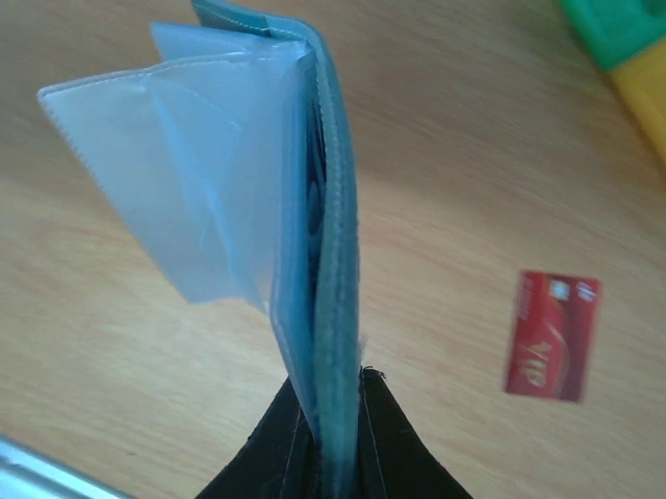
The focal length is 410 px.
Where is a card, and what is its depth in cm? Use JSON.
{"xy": [556, 312], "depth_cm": 27.3}
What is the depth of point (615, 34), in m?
0.229
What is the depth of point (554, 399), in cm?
27.6
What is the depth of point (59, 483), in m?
0.290
